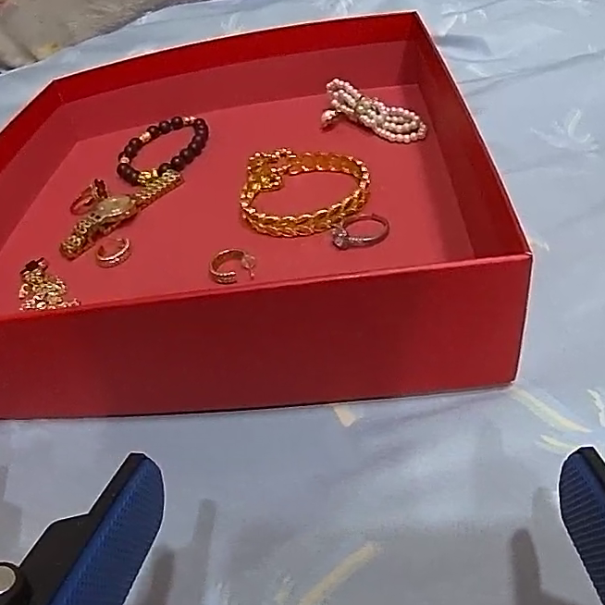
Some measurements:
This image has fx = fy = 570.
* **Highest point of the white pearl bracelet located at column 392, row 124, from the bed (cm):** 1.8
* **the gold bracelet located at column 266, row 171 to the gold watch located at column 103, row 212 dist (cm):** 8.4
